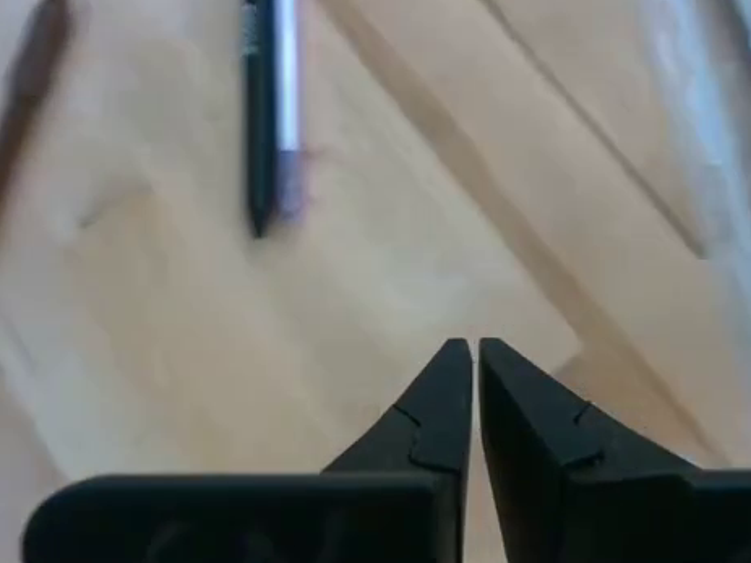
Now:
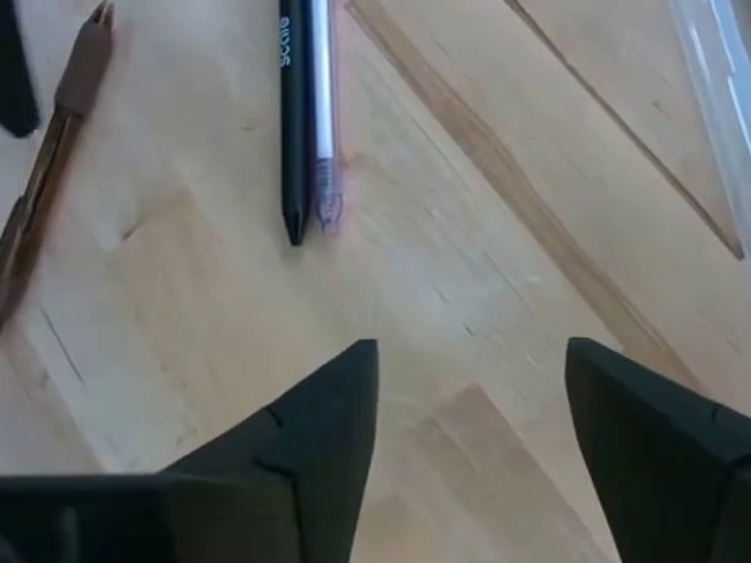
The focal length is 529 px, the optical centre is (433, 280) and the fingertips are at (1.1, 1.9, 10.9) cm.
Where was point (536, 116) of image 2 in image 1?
[503, 111]
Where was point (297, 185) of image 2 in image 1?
[260, 178]
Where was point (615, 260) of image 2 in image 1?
[578, 257]
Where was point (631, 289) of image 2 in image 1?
[594, 286]
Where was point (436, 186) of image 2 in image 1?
[400, 179]
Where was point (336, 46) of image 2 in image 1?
[302, 34]
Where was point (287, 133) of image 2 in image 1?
[252, 124]
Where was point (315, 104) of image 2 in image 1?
[278, 96]
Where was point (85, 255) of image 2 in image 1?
[39, 245]
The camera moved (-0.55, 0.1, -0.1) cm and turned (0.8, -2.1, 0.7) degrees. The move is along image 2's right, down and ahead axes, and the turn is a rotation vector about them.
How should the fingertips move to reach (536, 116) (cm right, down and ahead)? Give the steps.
Same point in image 1: (503, 111)
Lens distortion: small
Without the rotation = (503, 111) rotated by (-0.8, 2.1, -0.7) degrees = (520, 117)
Parallax in x = 520 − 536 = -16 px
Pixels from centre = 520 − 433 = 87 px
Depth = (focal length × move right − pixels from centre × move ahead) / parallax = (529 × (-0.55) − 87 × (-0.1)) / (-16) = (-290.95 − (-8.7)) / (-16) = -282.25 / (-16) = 17.6 cm
Right of the camera = (x − centre x) × depth / focal length = (536 − 433) × 17.6 / 529 = 3.4 cm
Down from the camera = (y − centre y) × depth / focal length = (116 − 280) × 17.6 / 529 = -5.5 cm
Offset = (right, down, depth) − fingertips = (3.4, -5.5, 17.6) − (1.1, 1.9, 10.9) = (2.3, -7.4, 6.7) cm
Between the fingers? no
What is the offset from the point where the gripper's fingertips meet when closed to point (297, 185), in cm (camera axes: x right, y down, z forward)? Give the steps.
Same point in image 1: (260, 178)
Lens distortion: small
Without the rotation = (260, 178) rotated by (-0.8, 2.1, -0.7) degrees = (280, 189)
Parallax in x = 280 − 297 = -17 px
Pixels from centre = 280 − 433 = -153 px
Depth = (focal length × move right − pixels from centre × move ahead) / parallax = (529 × (-0.55) − (-153) × (-0.1)) / (-17) = (-290.95 − 15.3) / (-17) = -306.25 / (-17) = 18.0 cm
Right of the camera = (x − centre x) × depth / focal length = (297 − 433) × 18.0 / 529 = -4.6 cm
Down from the camera = (y − centre y) × depth / focal length = (185 − 280) × 18.0 / 529 = -3.2 cm
Offset = (right, down, depth) − fingertips = (-4.6, -3.2, 18.0) − (1.1, 1.9, 10.9) = (-5.7, -5.1, 7.1) cm
Between the fingers? no
